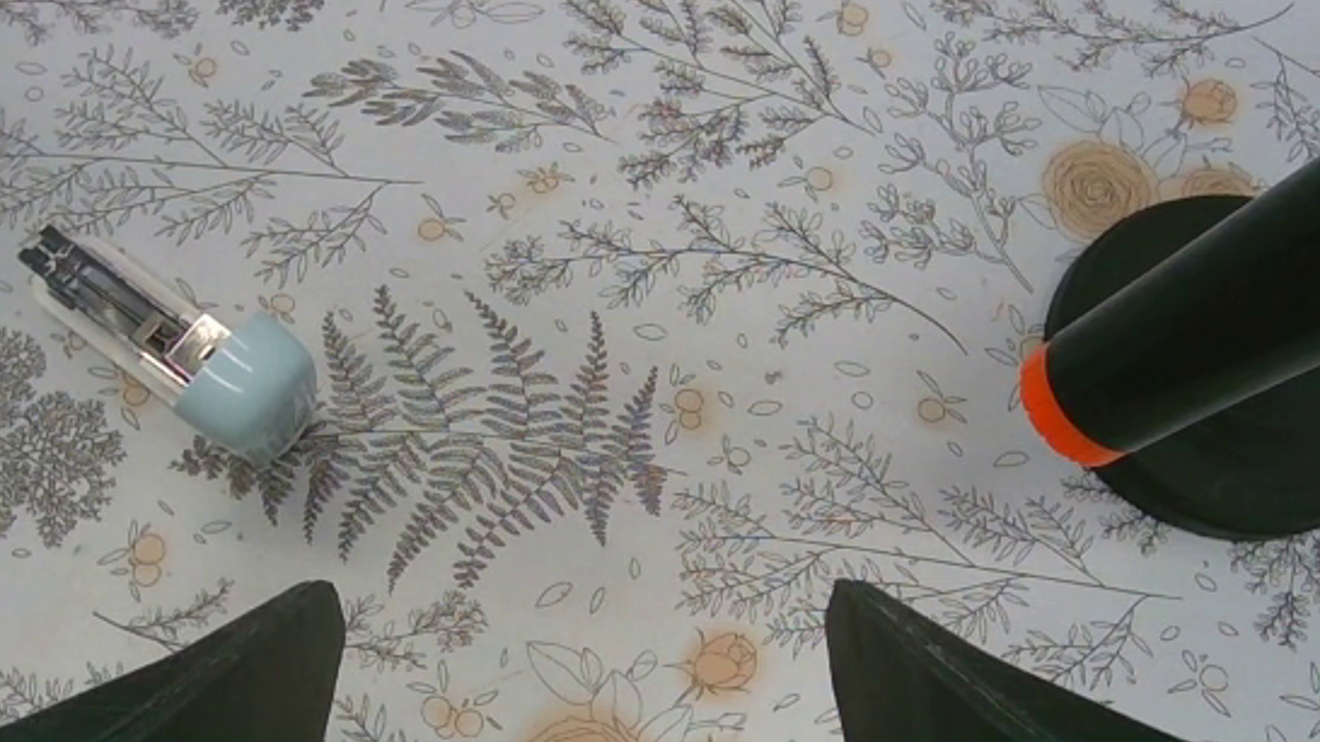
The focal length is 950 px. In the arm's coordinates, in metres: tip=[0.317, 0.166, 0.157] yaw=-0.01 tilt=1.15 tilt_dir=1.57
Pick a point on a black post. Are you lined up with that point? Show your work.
Black post: at (1207, 303)
Spot straight below the gripper: (597, 674)
Error right in the picture ≈ 0.123 m
Error up in the picture ≈ 0.063 m
Picture right, in the arm's axes = (cos(yaw), sin(yaw)) = (cos(-0.01), sin(-0.01)) = (1.000, -0.010)
Picture up, in the arm's axes = (-sin(yaw), cos(yaw)) = (0.010, 1.000)
Move = error right · picture right + error up · picture up = 0.123 · (1.000, -0.010) + 0.063 · (0.010, 1.000) = (0.124, 0.062) m
New position = tip + move = (0.317, 0.166) + (0.124, 0.062) = (0.441, 0.228) m
Distance to move = √(0.124² + 0.062²) = 0.139 m
Lined up (within 0.02 m)? 0.139 ≥ 0.02, so no
